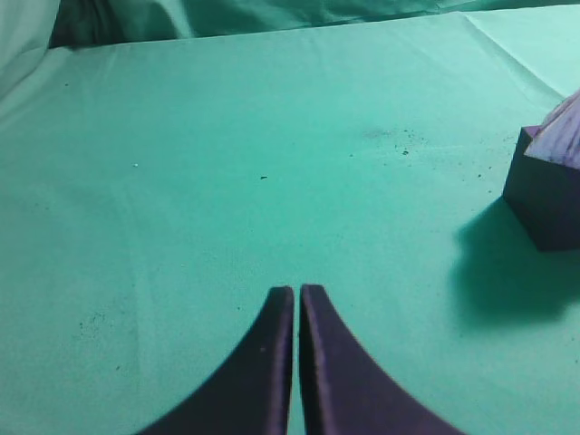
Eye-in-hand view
Question: By how much should the gripper move forward to bring its tips level with the pyramid seen at [564, 136]? I need it in centimeters.
Answer: 17.0 cm

Question: What is the separation between the fingertips and the cube block seen at [546, 200]? I need it in centimeters.
Answer: 24.5 cm

Question: Is the pyramid seen at [564, 136] leftward or rightward of the gripper?
Answer: right

Question: What vertical offset, in the gripper frame, lies between the pyramid seen at [564, 136] and the gripper's approach axis? I need it in centimeters.
Answer: 1.2 cm up

